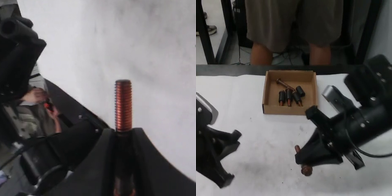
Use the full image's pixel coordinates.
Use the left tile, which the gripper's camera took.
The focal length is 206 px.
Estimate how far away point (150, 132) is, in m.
0.313
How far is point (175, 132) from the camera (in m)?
0.268
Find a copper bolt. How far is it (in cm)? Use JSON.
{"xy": [122, 104], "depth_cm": 10.6}
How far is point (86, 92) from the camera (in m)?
0.449
